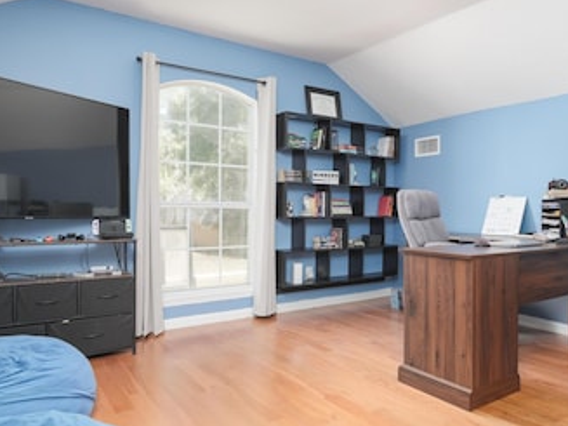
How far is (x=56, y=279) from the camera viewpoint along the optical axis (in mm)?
3318

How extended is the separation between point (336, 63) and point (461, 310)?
3554 millimetres

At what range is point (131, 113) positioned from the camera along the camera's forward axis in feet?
13.3

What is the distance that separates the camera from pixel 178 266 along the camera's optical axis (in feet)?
14.3

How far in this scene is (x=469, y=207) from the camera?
4.55 metres

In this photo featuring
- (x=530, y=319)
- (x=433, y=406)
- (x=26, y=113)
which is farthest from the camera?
(x=530, y=319)

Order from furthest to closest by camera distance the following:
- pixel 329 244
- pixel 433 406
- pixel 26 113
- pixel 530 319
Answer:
pixel 329 244 > pixel 530 319 > pixel 26 113 > pixel 433 406

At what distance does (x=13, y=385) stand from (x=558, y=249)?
3.13m

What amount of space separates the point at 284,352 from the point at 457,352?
1.45m

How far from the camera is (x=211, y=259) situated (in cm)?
453

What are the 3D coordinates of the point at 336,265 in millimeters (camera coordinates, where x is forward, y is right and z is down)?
(5214, 666, 624)

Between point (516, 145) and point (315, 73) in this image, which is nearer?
point (516, 145)

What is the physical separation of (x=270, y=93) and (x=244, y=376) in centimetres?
278

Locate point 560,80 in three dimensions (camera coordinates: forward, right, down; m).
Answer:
(3.56, 2.47, -1.18)

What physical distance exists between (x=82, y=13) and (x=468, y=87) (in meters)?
3.51

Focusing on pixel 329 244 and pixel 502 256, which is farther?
pixel 329 244

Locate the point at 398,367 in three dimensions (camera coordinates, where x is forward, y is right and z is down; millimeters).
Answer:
(2823, 779, 1026)

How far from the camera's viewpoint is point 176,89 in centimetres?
436

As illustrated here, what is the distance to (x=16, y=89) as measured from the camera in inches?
127

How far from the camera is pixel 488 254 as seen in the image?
2.31 meters

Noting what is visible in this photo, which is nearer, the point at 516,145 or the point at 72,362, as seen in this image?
the point at 72,362

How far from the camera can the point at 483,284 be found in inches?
89.4

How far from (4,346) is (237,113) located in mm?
2839
